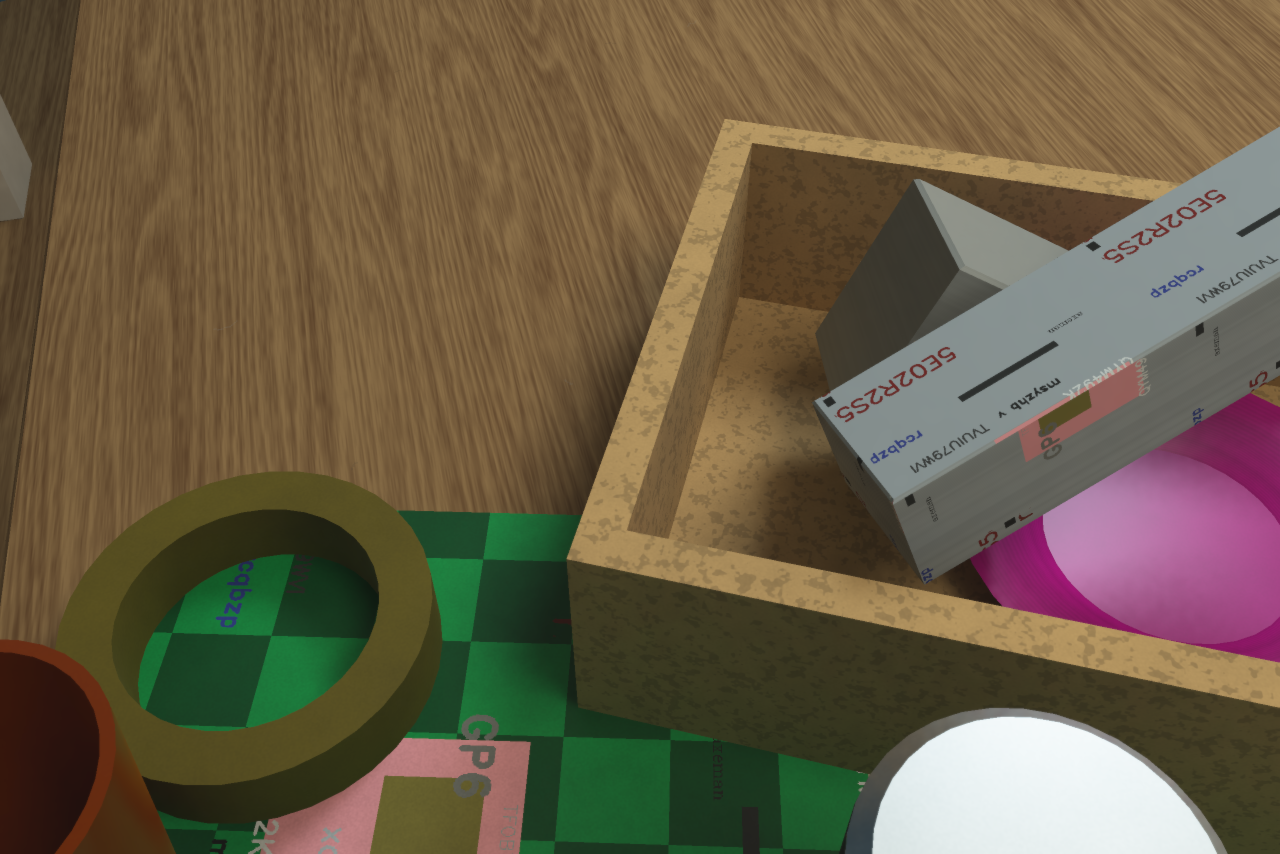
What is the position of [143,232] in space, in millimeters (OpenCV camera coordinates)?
(-212, -83, 502)

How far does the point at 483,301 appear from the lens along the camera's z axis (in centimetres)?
47.3

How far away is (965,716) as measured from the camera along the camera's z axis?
21.4cm

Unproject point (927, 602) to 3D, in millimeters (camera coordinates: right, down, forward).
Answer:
(70, 42, 284)

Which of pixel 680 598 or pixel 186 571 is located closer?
pixel 680 598

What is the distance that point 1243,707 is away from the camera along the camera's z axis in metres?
0.269

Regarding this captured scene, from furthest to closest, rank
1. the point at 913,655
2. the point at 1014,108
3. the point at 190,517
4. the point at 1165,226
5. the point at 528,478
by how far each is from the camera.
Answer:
1. the point at 1014,108
2. the point at 528,478
3. the point at 190,517
4. the point at 1165,226
5. the point at 913,655

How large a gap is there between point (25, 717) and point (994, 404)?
0.235m

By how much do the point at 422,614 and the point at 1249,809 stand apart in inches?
8.93

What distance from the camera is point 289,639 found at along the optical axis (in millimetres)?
364

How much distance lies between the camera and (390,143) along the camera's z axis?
54.6cm

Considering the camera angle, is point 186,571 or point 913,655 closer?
point 913,655

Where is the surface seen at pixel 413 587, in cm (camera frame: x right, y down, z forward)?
(-6.7, 4.8, 34.8)

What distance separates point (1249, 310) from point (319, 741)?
0.860 ft

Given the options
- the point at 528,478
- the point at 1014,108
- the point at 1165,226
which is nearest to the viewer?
the point at 1165,226

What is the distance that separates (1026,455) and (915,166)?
14.9 cm

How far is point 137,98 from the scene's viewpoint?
0.571m

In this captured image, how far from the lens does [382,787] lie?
13.05 inches

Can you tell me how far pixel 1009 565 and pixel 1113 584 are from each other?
3.5 cm

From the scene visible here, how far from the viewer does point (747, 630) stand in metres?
0.296

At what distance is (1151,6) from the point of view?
63.2 cm

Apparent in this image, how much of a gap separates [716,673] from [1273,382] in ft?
0.842

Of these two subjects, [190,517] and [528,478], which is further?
[528,478]
